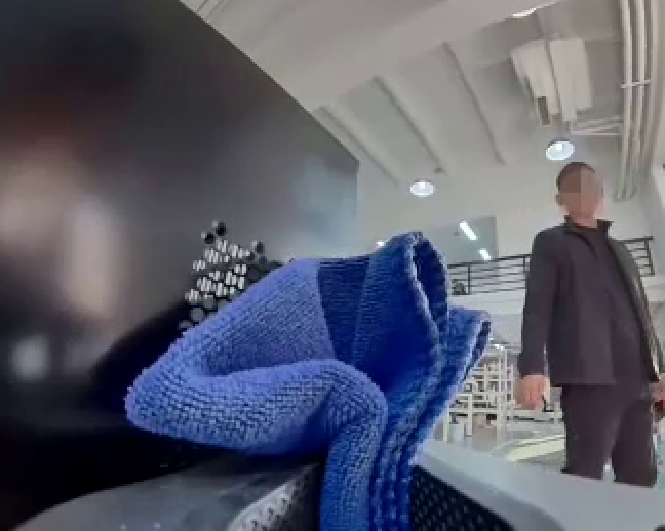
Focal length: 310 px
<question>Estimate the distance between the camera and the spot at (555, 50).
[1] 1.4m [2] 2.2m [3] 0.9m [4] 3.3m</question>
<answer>[4] 3.3m</answer>
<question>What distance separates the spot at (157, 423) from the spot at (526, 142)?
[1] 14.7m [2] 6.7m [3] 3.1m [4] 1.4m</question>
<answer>[2] 6.7m</answer>
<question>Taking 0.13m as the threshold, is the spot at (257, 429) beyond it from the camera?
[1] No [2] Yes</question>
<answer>[1] No</answer>
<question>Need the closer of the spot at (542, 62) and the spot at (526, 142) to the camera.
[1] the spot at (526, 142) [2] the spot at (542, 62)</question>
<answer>[2] the spot at (542, 62)</answer>
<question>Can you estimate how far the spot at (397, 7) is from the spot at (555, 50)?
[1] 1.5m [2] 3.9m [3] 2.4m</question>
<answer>[2] 3.9m</answer>
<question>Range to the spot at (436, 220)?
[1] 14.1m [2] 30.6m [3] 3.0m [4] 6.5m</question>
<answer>[4] 6.5m</answer>
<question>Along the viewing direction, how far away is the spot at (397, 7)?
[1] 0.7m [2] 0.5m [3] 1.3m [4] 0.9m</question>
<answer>[3] 1.3m</answer>
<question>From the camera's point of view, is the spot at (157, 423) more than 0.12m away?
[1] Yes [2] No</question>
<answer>[2] No</answer>
